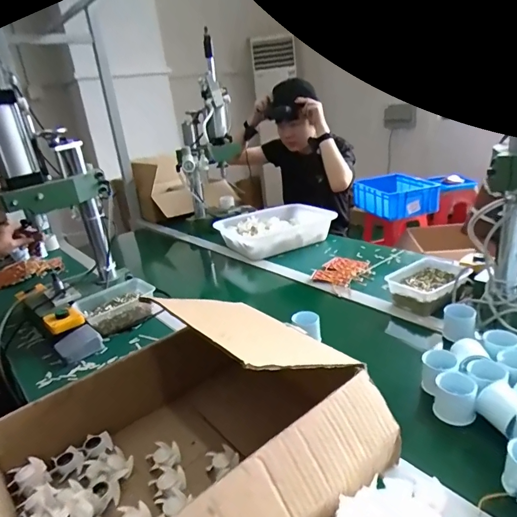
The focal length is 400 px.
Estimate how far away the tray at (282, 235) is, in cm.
137.1
